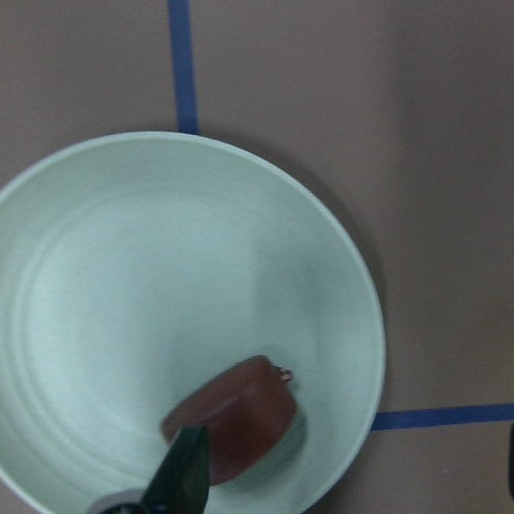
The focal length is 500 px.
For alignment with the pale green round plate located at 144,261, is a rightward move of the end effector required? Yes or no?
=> no
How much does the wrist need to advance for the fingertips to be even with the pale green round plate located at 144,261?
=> 0.088 m in the pointing direction.
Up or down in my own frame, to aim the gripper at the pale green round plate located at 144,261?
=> Shift up.
